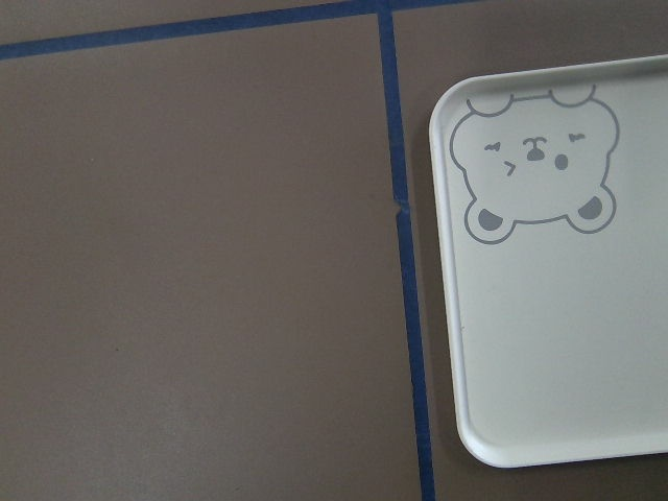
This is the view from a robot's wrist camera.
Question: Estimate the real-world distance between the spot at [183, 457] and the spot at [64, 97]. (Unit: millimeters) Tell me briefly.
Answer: Looks like 270mm.

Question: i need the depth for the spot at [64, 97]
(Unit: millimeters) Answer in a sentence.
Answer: I'd say 338mm.

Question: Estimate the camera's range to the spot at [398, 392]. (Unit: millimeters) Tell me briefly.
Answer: Maybe 345mm.

